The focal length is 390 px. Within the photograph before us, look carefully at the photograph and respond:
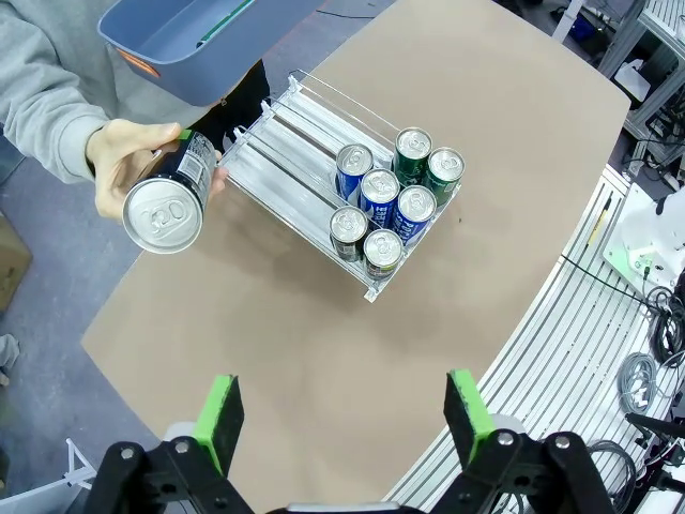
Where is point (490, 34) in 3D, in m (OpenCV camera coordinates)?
(0.333, -0.511, 0.730)

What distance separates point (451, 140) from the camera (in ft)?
2.196

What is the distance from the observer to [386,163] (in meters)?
0.656

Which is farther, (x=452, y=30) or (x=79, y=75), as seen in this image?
(x=452, y=30)

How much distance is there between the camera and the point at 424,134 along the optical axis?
0.520 metres

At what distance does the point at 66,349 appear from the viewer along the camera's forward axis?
1459 mm

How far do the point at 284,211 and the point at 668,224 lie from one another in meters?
0.776

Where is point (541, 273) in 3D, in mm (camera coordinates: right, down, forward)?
(343, 24, 614)

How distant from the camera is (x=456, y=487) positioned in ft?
0.262

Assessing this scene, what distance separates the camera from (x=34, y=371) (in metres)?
1.429

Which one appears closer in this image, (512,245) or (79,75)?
(79,75)

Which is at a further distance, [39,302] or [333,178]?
[39,302]

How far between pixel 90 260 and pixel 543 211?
1.831 meters

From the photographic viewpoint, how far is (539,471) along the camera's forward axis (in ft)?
0.278

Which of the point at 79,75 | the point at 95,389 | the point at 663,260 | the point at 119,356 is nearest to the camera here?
the point at 79,75

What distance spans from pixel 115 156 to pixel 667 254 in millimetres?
977

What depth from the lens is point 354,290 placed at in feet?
2.027

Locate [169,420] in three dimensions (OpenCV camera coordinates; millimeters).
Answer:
(-300, 276, 578)

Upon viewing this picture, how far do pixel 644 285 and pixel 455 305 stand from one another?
52.8cm

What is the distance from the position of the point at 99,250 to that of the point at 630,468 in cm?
213.0

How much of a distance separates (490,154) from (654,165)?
169.6 centimetres

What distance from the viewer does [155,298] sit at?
2.050 feet

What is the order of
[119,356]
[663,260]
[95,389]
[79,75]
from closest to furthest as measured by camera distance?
[79,75], [119,356], [663,260], [95,389]
